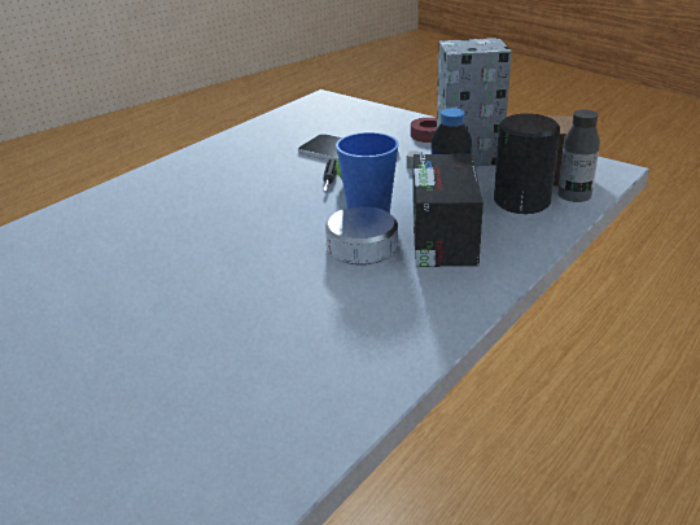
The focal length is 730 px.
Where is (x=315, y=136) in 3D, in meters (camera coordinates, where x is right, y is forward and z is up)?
(-0.054, 1.139, 0.198)

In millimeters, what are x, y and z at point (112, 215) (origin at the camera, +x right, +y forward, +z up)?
(-311, 957, 61)

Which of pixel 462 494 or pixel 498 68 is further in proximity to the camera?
pixel 462 494

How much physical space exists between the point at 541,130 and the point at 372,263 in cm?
26.2

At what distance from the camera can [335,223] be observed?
84.6cm

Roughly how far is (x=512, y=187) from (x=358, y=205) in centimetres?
19.4

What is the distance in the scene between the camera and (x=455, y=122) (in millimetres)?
908

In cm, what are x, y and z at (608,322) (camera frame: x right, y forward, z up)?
(74.5, 207.8, -17.1)

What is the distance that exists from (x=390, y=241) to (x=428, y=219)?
0.196ft

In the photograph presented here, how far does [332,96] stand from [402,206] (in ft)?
1.46

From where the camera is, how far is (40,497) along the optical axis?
56.9 centimetres

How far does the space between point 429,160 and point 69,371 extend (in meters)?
0.46

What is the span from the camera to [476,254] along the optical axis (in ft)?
2.66

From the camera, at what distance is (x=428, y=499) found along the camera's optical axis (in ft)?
5.18

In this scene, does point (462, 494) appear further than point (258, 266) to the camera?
Yes

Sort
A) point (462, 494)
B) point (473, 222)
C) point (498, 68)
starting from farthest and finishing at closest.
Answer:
point (462, 494) > point (498, 68) > point (473, 222)

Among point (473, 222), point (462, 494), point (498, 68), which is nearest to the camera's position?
point (473, 222)

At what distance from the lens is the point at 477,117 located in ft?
3.29

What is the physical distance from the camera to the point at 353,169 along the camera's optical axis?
0.87 meters

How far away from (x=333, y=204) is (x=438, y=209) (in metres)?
0.21

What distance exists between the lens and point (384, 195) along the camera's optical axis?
89.4 cm

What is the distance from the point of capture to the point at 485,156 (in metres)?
1.04
